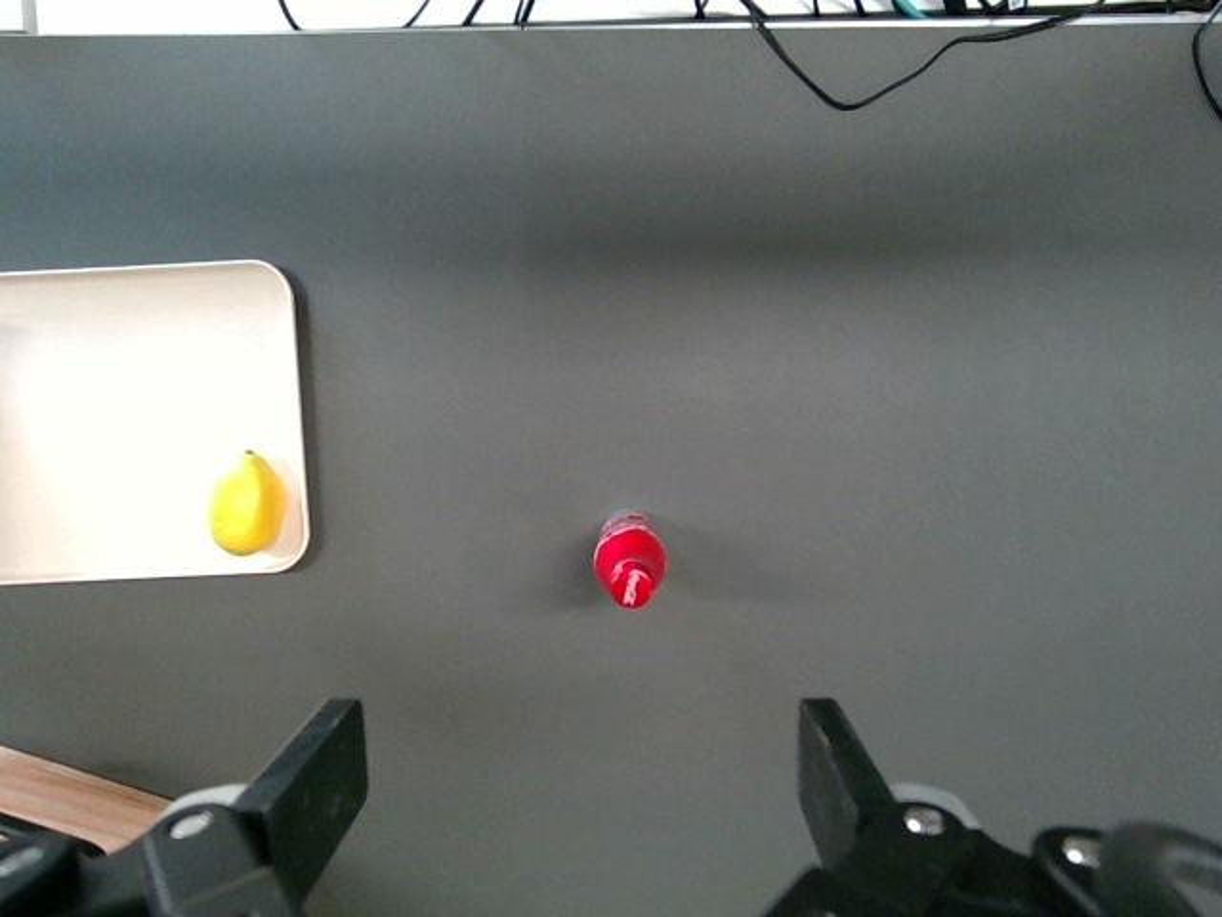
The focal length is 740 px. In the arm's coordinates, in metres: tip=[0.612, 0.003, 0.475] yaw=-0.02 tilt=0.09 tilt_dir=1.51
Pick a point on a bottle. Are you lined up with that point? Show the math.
Bottle: pixel (631, 554)
Going straight down, the gripper lands at: (610, 501)
Offset right in the picture ≈ 0.015 m
Offset up in the picture ≈ -0.020 m
Picture right, in the arm's axes = (cos(yaw), sin(yaw)) = (cos(-0.02), sin(-0.02)) = (1.000, -0.020)
Picture up, in the arm's axes = (-sin(yaw), cos(yaw)) = (0.020, 1.000)
Move = offset right * picture right + offset up * picture up = 0.015 * (1.000, -0.020) + (-0.020) * (0.020, 1.000) = (0.015, -0.020) m
Goal = tip + move = (0.612, 0.003) + (0.015, -0.020) = (0.627, -0.017) m
Length of the move = sqrt(0.015^2 + (-0.020)^2) = 0.025 m
Lined up (within 0.02 m)? 0.025 >= 0.02, so no
